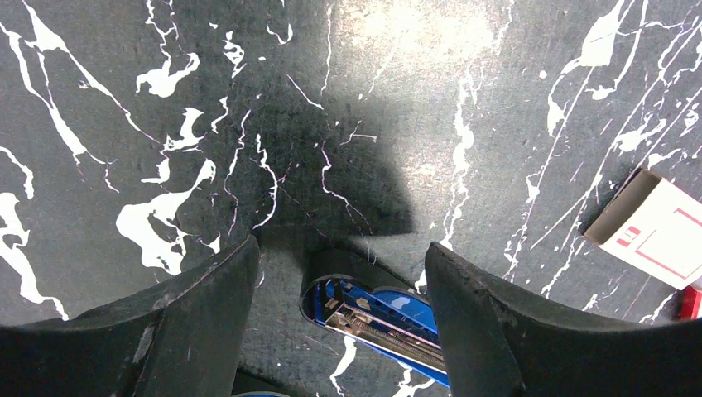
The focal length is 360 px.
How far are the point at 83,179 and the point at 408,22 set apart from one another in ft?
0.427

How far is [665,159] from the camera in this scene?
0.526 ft

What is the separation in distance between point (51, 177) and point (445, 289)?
0.146 metres

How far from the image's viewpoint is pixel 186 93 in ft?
0.402

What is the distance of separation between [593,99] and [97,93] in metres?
0.185

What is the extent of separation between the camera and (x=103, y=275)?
5.92 inches

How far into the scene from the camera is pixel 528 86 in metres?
0.137

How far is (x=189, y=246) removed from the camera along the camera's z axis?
14.9cm

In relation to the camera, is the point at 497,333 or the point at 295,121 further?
the point at 295,121

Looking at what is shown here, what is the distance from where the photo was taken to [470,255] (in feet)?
0.562

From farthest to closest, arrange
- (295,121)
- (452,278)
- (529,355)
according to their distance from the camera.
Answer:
(295,121)
(452,278)
(529,355)

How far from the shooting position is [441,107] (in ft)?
0.447

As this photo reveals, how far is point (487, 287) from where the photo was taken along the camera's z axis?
92mm

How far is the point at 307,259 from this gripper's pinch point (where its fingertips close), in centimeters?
1.9

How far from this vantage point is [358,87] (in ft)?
0.423

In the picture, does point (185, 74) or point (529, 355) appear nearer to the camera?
point (529, 355)

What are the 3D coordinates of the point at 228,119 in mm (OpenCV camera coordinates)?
(-42, -30, 128)

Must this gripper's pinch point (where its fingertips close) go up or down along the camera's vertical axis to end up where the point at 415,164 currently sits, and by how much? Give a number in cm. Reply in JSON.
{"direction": "up", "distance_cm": 3.3}

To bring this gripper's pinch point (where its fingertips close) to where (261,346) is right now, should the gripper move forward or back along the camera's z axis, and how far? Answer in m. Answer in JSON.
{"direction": "forward", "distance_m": 0.031}

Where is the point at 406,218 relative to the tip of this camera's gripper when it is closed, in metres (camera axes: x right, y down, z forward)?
(0.029, -0.010, 0.008)

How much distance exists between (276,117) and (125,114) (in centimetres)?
5.2

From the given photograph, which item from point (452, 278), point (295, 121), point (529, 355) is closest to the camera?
point (529, 355)

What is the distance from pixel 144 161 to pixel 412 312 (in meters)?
0.121

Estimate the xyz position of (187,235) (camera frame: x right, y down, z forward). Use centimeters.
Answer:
(-6.5, 1.4, 14.7)

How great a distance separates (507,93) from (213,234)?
13.0cm

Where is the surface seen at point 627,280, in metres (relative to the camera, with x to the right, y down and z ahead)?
(0.154, 0.043, 0.193)
